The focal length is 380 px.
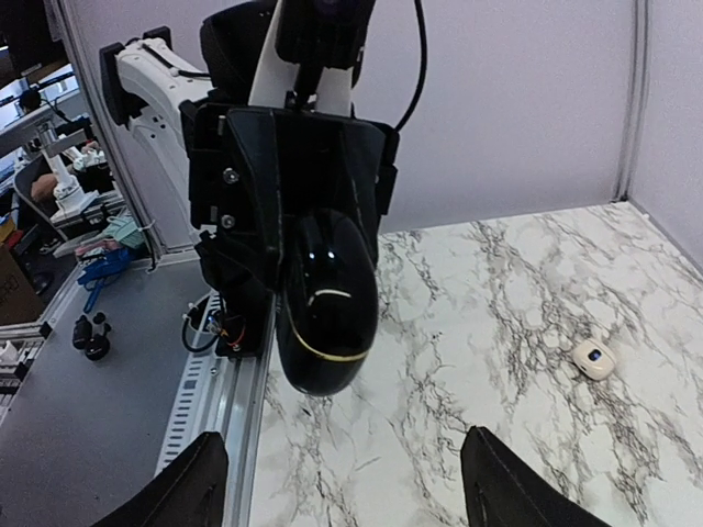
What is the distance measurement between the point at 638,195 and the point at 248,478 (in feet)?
2.84

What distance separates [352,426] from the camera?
38.6 cm

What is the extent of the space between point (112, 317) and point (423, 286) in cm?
55.2

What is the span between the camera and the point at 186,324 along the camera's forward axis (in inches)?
21.95

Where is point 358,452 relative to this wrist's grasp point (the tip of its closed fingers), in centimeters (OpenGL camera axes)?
(1.6, -14.7, -26.5)

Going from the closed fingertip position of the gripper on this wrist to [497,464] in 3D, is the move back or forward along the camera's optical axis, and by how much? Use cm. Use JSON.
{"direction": "back", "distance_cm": 2.2}

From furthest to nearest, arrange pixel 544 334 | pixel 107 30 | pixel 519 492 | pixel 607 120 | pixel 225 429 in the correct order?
pixel 607 120 > pixel 107 30 > pixel 544 334 > pixel 225 429 > pixel 519 492

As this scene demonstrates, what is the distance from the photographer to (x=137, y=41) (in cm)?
35.9

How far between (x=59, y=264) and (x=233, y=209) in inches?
127.32

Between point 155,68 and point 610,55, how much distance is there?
0.75m

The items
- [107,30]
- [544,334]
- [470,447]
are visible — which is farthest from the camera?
[107,30]

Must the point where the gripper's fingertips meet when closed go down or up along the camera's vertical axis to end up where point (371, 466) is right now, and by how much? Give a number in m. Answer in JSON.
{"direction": "down", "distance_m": 0.155}

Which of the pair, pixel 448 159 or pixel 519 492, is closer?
pixel 519 492

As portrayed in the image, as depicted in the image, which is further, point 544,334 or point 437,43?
point 437,43

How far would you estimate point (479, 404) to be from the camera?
376 millimetres

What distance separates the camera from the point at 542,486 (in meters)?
0.06

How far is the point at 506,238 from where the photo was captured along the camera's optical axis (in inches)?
23.59

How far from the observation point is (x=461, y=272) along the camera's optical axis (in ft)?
1.82

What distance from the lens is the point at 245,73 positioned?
0.680 ft

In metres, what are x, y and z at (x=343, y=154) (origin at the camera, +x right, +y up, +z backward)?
(0.000, 0.042, -0.145)

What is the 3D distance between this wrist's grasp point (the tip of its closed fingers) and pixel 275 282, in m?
0.05

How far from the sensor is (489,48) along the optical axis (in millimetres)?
535

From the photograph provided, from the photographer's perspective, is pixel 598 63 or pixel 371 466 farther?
pixel 598 63

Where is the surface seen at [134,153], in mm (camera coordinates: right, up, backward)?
(-395, 205, -627)

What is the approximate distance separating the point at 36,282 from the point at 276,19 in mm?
3226

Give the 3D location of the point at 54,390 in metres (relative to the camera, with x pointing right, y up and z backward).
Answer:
(-0.479, -0.215, -0.479)
